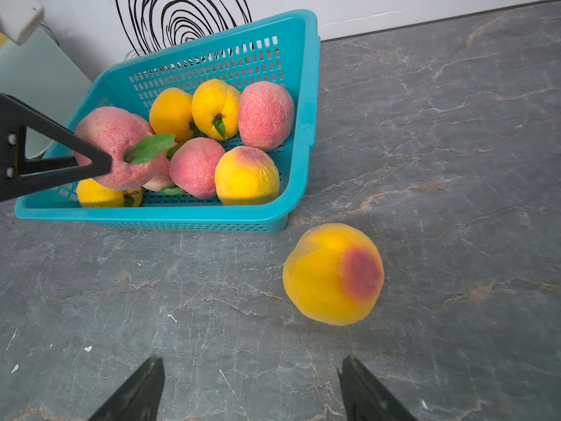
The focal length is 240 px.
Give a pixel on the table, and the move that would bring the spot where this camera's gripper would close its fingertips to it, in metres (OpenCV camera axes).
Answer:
(141,310), offset (-0.159, 0.063, 0.173)

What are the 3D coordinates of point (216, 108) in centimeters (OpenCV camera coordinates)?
(-8.7, -12.9, 30.9)

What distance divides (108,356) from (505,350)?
1.225 ft

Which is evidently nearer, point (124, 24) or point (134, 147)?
point (134, 147)

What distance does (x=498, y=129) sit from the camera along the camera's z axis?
10.99 inches

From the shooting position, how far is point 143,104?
38.7 cm

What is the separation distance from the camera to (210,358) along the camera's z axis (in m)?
0.230

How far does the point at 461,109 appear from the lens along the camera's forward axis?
0.986 ft

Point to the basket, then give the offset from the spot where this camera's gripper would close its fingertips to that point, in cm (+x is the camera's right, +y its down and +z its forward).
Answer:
[148,214], offset (-10.4, -4.7, 9.8)

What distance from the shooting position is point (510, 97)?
11.58 inches

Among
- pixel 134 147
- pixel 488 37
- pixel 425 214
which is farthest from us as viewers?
pixel 488 37

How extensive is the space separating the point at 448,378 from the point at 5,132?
1.151ft

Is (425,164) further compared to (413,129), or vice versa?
(413,129)

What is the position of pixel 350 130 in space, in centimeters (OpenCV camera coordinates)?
(8.9, -9.8, 32.2)

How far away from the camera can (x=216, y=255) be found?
28.0 cm

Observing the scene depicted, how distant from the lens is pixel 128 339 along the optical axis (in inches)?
10.03

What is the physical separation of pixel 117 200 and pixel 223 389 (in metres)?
0.245

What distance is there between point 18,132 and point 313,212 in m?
0.262

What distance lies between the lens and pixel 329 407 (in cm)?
19.8
